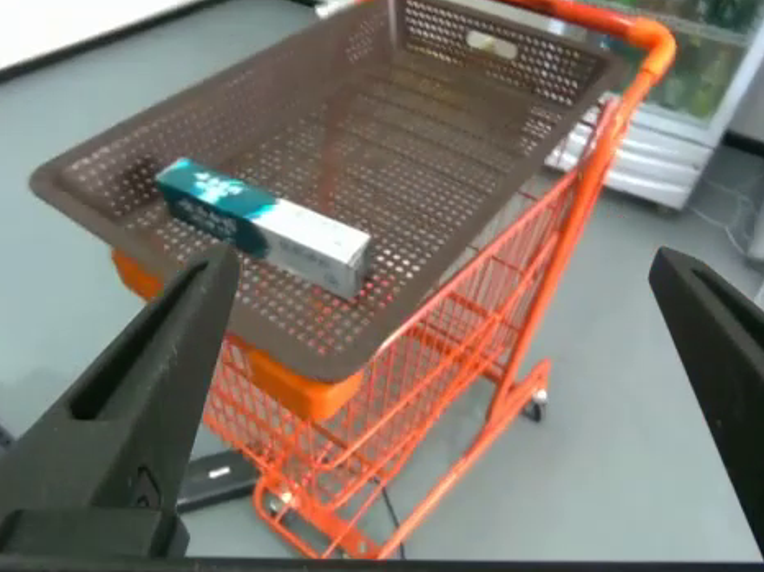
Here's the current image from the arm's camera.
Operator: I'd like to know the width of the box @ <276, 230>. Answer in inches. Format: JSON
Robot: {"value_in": 2.3}
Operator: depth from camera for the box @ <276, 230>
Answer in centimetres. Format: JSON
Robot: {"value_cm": 46.3}
